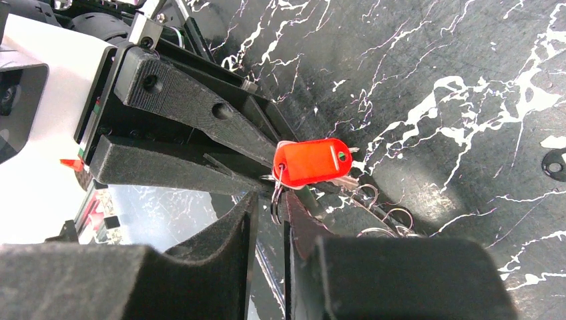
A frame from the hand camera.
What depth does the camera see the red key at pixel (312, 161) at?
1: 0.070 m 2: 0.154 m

2: 0.154 m

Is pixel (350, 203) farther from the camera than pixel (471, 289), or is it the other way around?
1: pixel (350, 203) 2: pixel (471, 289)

1: pixel (350, 203)

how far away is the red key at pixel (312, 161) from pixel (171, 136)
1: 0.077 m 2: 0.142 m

1: 0.077 m

